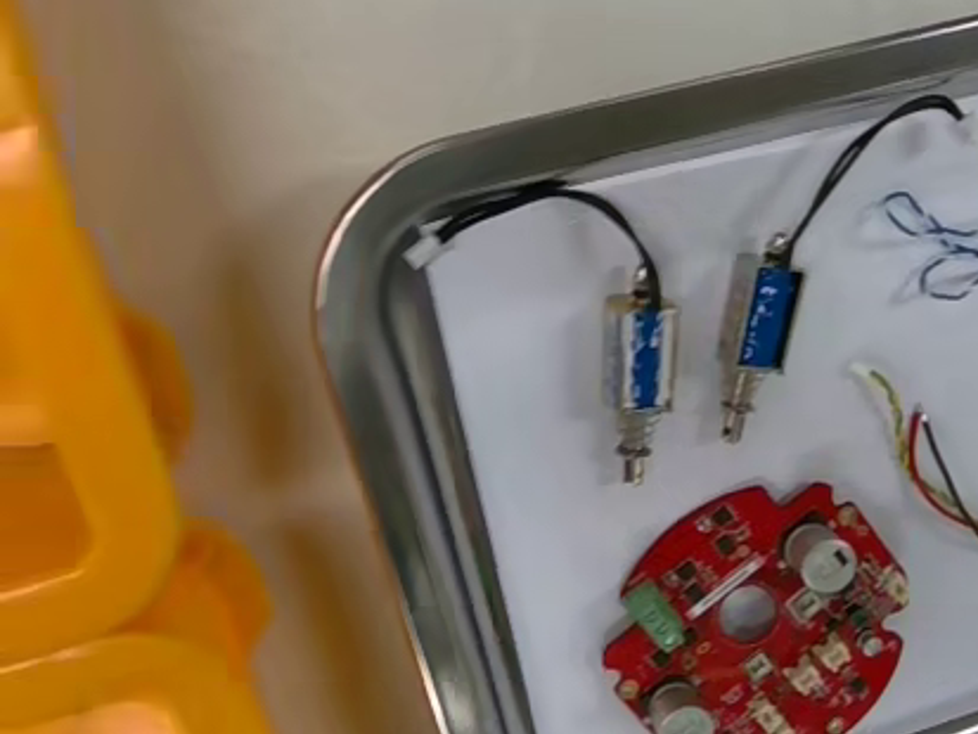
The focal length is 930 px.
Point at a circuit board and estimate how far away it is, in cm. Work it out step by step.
Pixel: (761, 659)
Edges: (642, 723), (877, 535)
Span in pixels = sqrt((877 - 642)**2 + (723 - 535)**2) = 301 px
True span ~ 9.1 cm
Depth = focal length * true span / span in pixels = 930 * 9.1 / 301 = 28.1 cm
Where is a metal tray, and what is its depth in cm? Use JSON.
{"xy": [439, 571], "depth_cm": 23.2}
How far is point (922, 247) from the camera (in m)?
0.26
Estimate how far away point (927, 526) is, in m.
0.29
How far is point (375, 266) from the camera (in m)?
0.20
